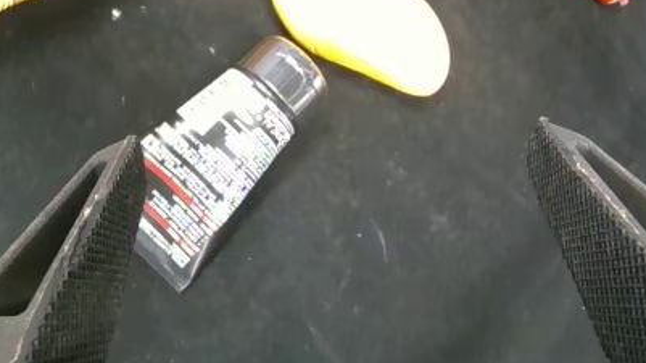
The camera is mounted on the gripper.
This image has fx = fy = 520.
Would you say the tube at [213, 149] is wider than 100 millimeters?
no
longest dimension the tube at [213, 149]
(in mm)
131
